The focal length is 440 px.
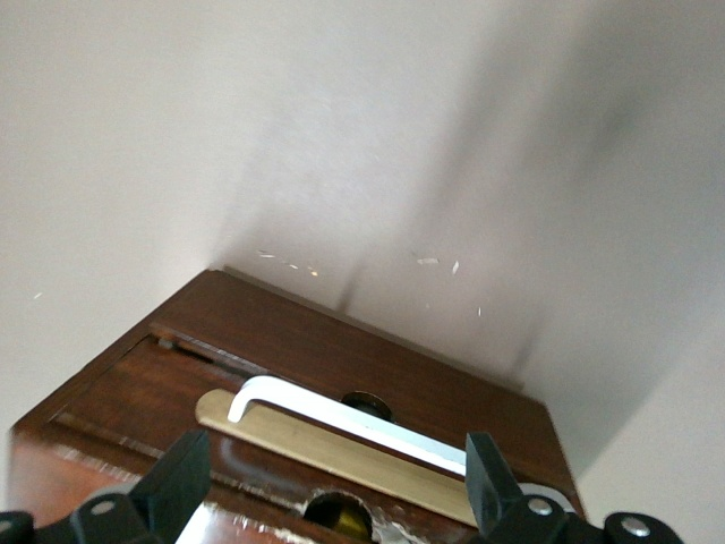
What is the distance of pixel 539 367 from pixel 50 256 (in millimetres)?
475

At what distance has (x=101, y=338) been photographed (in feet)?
1.476

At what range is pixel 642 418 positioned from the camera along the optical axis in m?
0.408

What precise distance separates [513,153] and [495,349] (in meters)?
0.173

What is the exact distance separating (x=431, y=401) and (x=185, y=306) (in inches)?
7.90

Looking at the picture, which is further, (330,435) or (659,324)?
(659,324)

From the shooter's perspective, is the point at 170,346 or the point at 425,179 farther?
the point at 425,179

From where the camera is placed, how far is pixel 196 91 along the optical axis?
1.125 ft

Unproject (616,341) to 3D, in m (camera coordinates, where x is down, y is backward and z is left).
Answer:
(0.057, -0.382, -0.219)

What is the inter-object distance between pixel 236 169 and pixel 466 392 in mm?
268

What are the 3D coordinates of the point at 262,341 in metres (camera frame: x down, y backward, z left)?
(0.048, -0.325, 0.077)

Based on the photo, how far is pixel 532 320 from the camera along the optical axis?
1.258 ft

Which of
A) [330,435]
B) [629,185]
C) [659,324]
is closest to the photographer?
[330,435]

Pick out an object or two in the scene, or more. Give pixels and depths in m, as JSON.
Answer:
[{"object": "handle", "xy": [350, 421], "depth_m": 0.247}]

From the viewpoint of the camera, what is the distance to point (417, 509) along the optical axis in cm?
25.0

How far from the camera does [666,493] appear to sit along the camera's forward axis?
437 mm

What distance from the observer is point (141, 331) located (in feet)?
0.967

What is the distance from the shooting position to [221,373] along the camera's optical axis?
288mm
